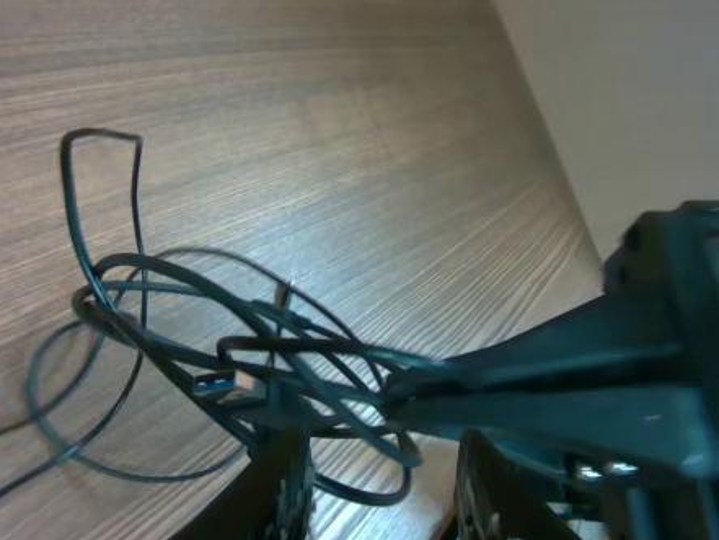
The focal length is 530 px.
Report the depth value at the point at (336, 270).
51.0 centimeters
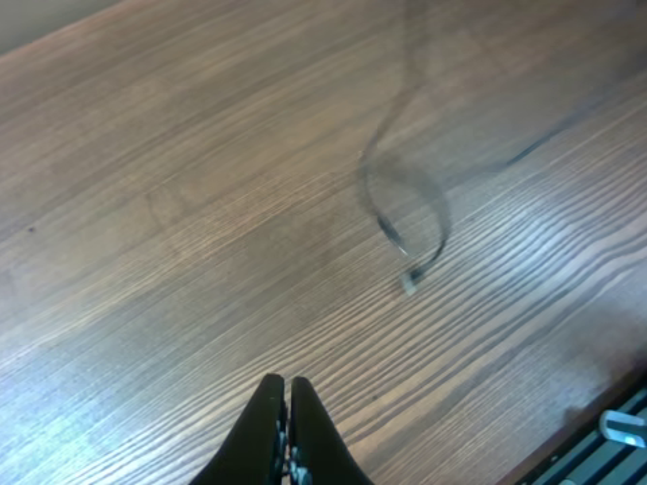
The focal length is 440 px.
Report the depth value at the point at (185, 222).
47.7 centimeters
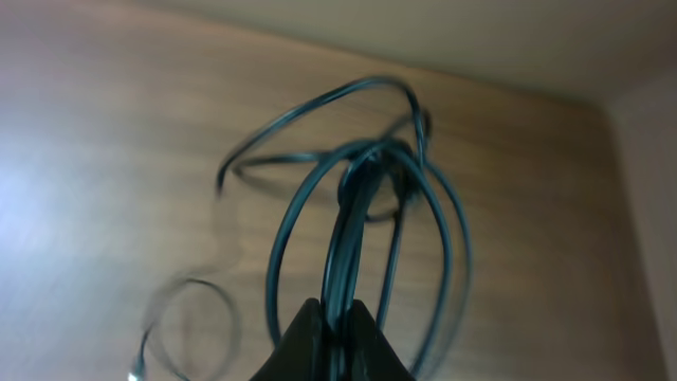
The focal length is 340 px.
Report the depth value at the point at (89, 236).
41.9 centimeters
